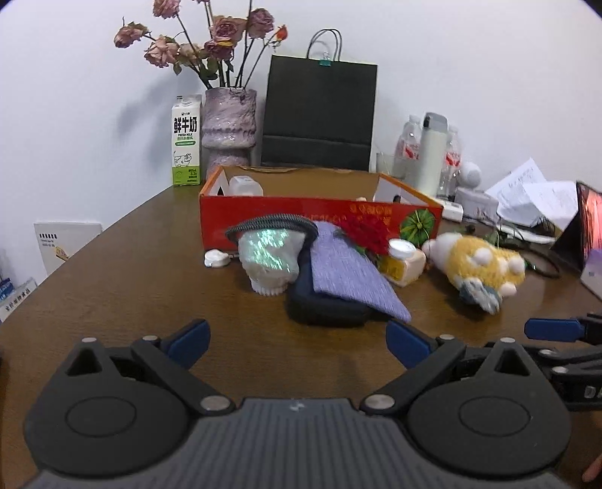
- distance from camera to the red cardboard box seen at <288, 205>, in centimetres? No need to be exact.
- 33 cm, roughly.
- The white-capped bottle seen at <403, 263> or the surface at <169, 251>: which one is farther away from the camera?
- The surface at <169, 251> sits farther back.
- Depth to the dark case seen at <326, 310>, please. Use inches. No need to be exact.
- I'd say 8 in.
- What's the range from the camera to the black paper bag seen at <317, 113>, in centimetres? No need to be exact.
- It's roughly 58 cm from the lens.
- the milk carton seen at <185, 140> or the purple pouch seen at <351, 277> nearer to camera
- The purple pouch is closer.
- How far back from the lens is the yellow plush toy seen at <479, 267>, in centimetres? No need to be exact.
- Roughly 24 cm from the viewpoint.
